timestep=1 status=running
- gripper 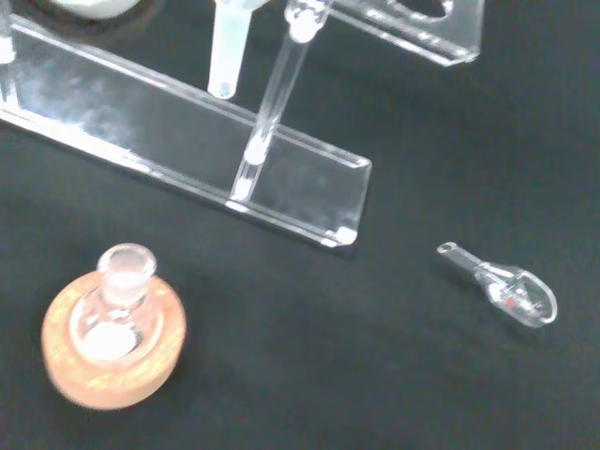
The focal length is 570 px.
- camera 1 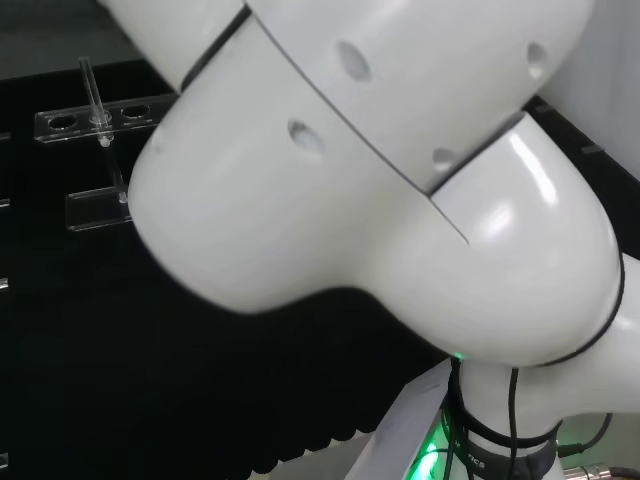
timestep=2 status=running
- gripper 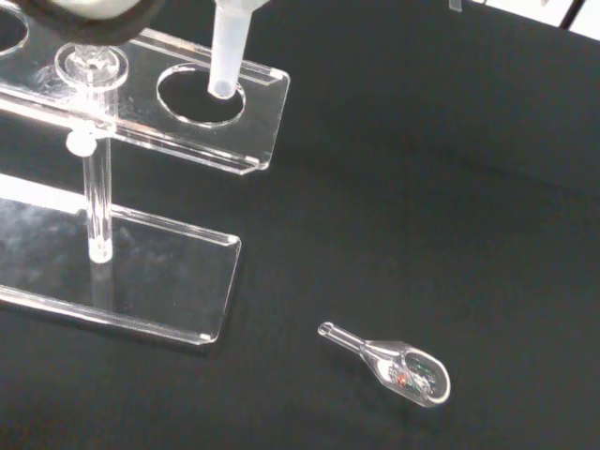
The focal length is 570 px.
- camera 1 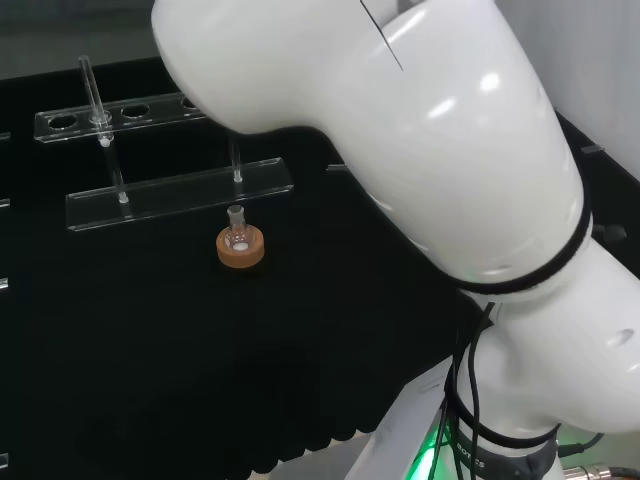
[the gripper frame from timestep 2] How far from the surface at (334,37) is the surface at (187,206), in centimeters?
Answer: around 32.0 centimetres
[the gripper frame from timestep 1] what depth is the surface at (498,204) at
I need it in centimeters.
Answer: around 54.5 centimetres
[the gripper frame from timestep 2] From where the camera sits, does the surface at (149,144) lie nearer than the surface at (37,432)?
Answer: yes
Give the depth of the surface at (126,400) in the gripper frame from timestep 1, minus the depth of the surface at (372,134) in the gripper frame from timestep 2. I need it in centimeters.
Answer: -27.3 centimetres
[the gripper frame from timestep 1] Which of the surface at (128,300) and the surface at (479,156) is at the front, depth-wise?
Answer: the surface at (128,300)
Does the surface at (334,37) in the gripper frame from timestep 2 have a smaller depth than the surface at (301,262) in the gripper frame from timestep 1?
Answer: no
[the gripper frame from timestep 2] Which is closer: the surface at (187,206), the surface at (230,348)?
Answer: the surface at (230,348)
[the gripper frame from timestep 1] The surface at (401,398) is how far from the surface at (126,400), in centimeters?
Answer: around 18.6 centimetres
